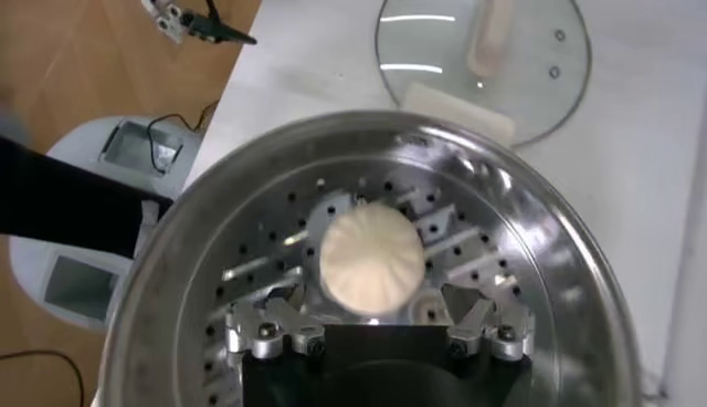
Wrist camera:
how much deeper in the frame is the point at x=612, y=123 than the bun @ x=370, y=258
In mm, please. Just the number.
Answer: 229
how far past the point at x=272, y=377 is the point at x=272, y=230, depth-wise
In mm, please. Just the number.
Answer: 148
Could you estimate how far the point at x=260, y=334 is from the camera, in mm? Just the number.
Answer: 150
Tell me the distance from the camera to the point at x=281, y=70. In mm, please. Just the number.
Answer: 471
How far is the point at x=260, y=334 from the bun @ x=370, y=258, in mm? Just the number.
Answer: 102
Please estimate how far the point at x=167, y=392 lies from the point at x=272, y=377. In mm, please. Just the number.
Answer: 159
